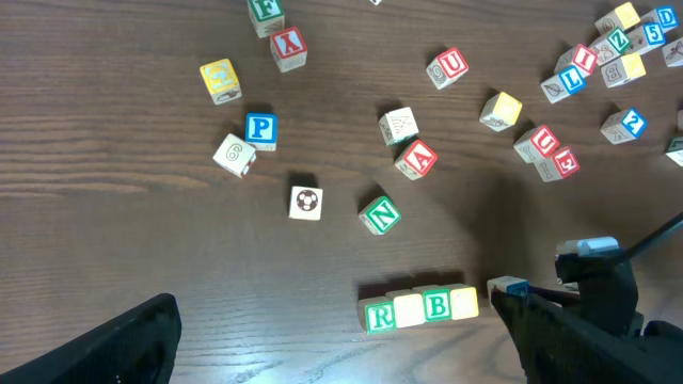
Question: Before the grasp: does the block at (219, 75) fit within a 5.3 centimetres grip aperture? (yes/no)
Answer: Yes.

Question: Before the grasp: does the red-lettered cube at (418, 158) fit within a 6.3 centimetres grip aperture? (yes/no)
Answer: Yes.

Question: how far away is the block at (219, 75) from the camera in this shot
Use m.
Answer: 0.339

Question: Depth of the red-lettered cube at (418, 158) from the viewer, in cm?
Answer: 36.7

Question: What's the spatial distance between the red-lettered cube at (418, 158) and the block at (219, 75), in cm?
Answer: 21.8

